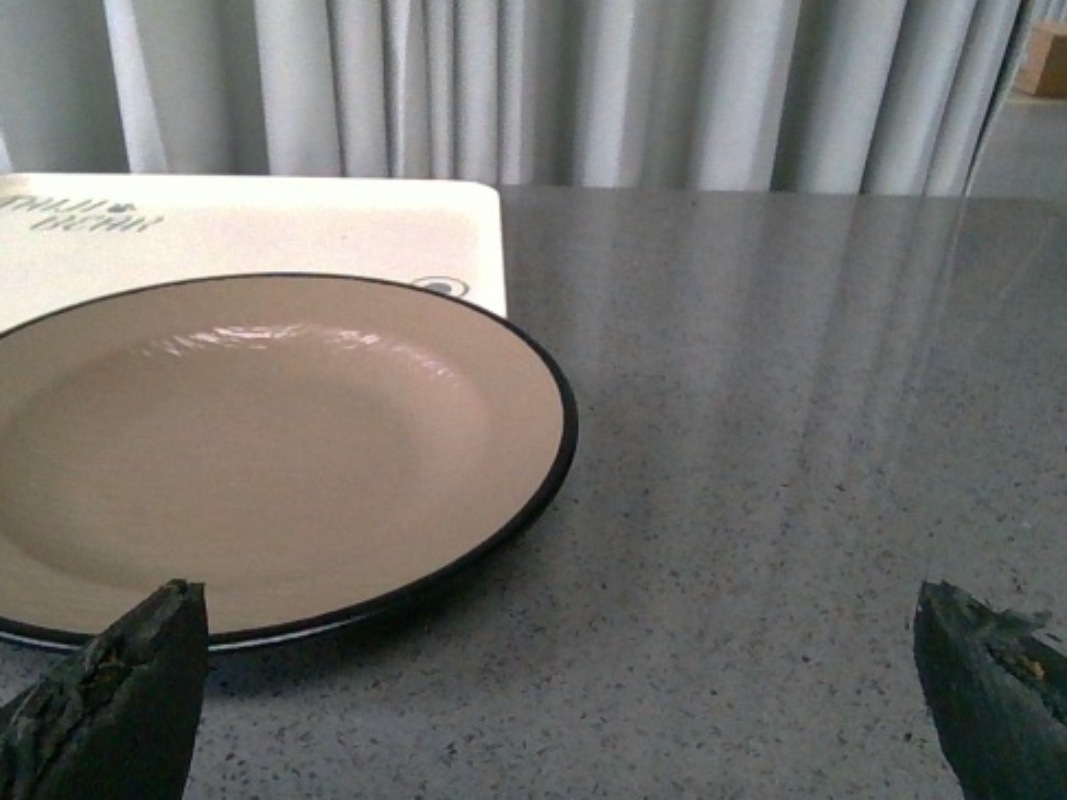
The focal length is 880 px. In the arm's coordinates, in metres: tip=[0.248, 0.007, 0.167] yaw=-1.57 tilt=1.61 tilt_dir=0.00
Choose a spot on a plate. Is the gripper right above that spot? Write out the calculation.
Plate: at (307, 446)
Where the gripper would land: below the picture
Error right in the picture ≈ -0.073 m
Error up in the picture ≈ 0.211 m
Picture right, in the arm's axes = (cos(yaw), sin(yaw)) = (cos(-1.57), sin(-1.57)) = (0.001, -1.000)
Picture up, in the arm's axes = (-sin(yaw), cos(yaw)) = (1.000, 0.001)
Move = error right * picture right + error up * picture up = -0.073 * (0.001, -1.000) + 0.211 * (1.000, 0.001) = (0.211, 0.073) m
Goal = tip + move = (0.248, 0.007) + (0.211, 0.073) = (0.459, 0.080) m
Distance to move = sqrt(0.211^2 + 0.073^2) = 0.223 m
Lined up (within 0.02 m)? 0.223 >= 0.02, so no
